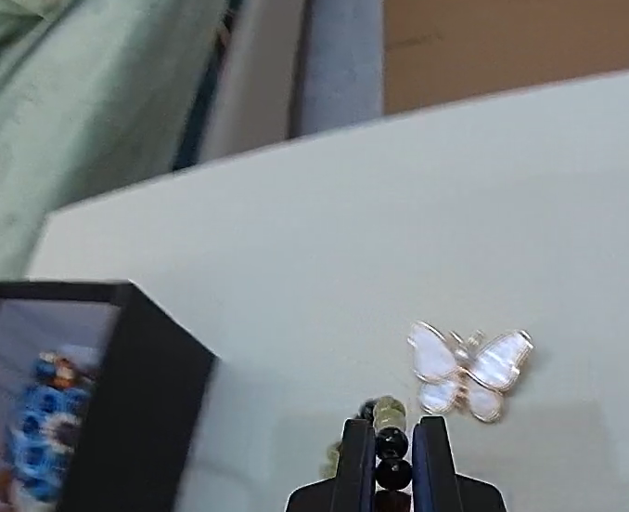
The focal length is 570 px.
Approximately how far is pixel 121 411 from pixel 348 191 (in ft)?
0.430

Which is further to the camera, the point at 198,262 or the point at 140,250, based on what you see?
the point at 140,250

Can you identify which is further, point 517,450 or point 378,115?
point 378,115

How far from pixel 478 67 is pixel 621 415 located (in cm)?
87.5

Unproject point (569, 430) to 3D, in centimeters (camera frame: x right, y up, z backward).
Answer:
(7.6, -5.3, -15.5)

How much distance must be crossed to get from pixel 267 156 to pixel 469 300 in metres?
0.135

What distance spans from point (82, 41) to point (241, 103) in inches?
9.07

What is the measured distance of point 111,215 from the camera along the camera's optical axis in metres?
0.312

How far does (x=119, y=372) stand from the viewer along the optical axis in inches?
7.01

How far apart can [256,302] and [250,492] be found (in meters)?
0.078

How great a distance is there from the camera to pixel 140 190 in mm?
313

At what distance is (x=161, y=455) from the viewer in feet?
0.634

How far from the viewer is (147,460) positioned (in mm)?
187

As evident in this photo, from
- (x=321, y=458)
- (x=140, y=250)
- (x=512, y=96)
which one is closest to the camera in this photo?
(x=321, y=458)

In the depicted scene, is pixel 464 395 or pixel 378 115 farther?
pixel 378 115

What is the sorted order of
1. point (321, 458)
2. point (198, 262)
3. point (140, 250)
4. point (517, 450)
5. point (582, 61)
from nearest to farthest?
point (517, 450) → point (321, 458) → point (198, 262) → point (140, 250) → point (582, 61)

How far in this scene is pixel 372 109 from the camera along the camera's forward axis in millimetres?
961

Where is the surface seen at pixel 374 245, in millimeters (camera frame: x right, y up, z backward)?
(24, 4, -225)

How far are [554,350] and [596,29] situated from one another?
0.920m

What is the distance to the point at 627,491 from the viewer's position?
0.137 m

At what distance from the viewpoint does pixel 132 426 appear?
181 millimetres

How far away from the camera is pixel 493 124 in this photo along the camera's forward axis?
0.235 meters

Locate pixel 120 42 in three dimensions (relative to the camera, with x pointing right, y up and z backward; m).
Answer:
(-0.189, 0.203, -0.498)
